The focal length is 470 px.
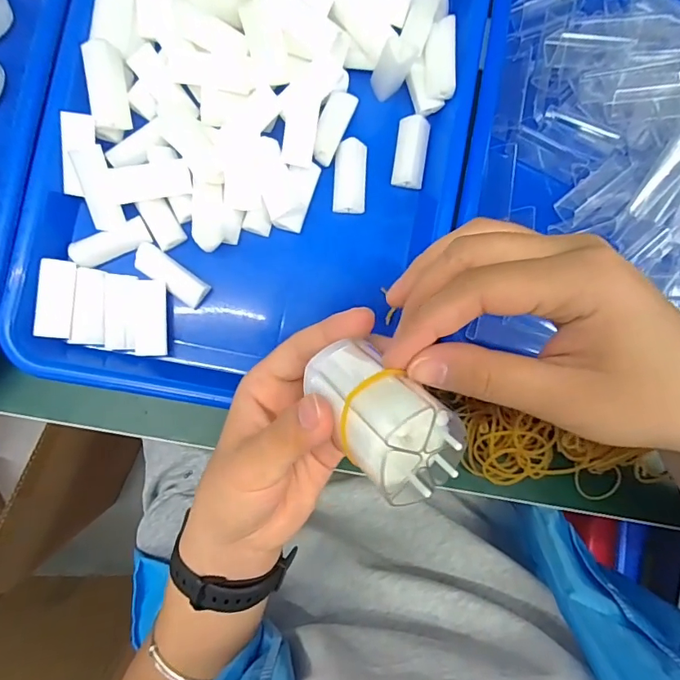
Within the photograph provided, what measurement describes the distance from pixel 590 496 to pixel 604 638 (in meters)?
0.111

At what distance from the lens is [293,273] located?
316 mm

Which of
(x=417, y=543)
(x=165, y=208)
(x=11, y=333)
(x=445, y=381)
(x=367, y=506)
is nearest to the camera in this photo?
(x=445, y=381)

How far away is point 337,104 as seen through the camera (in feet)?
0.988

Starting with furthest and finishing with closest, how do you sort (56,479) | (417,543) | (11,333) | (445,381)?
1. (56,479)
2. (417,543)
3. (11,333)
4. (445,381)

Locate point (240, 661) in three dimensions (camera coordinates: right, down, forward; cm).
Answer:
(-5.4, 17.6, 25.5)

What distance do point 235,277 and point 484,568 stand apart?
0.866ft

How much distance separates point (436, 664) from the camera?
239 mm

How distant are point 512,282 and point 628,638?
214 mm

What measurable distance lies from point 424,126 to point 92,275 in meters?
0.235

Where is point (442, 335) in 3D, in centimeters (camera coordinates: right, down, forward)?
(3.7, -0.2, 16.9)

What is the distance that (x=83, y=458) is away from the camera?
636 millimetres

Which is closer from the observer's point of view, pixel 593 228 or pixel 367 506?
pixel 593 228

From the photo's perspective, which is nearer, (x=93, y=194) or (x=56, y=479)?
(x=93, y=194)

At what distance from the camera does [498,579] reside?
1.037ft

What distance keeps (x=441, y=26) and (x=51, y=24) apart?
0.235 m

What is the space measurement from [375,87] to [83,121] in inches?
7.27

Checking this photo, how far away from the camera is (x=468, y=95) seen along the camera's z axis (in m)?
0.307

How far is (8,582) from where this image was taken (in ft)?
1.931

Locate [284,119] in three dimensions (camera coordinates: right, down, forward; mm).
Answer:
(-33, -132, 280)

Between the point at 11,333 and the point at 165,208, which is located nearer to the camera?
the point at 11,333

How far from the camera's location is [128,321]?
11.11 inches

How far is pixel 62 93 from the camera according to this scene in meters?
0.271
